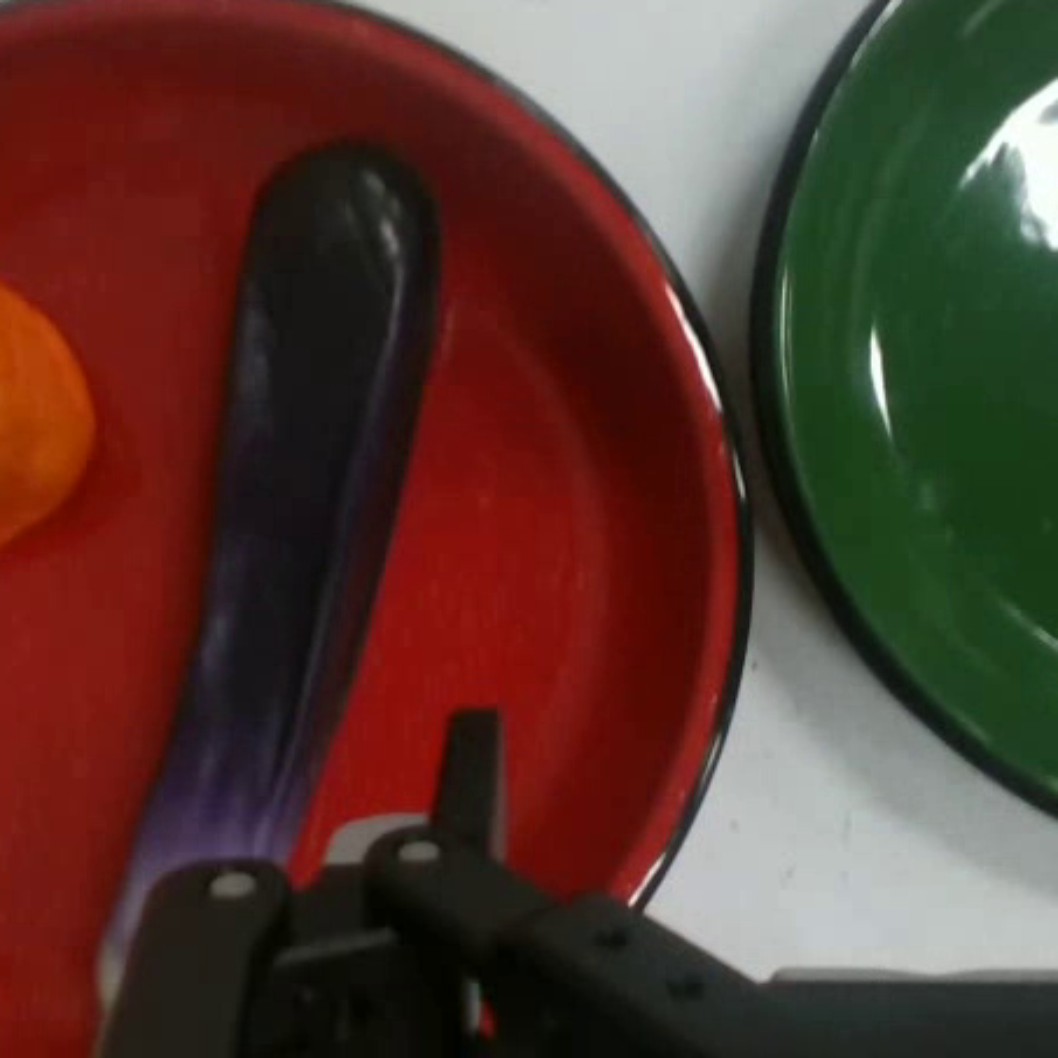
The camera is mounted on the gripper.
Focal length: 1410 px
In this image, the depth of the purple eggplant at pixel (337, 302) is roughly 28.0 cm.
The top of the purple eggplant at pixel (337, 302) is 4.5 cm above the work surface.
